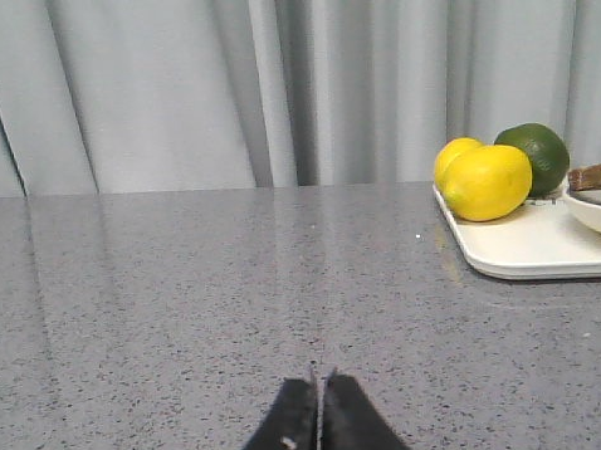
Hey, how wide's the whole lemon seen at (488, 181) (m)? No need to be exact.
0.07 metres.
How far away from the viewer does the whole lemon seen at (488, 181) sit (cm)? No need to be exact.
50 centimetres.
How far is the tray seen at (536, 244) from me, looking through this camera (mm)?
467 millimetres.
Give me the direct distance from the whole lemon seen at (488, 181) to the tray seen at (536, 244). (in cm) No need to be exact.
7 centimetres.
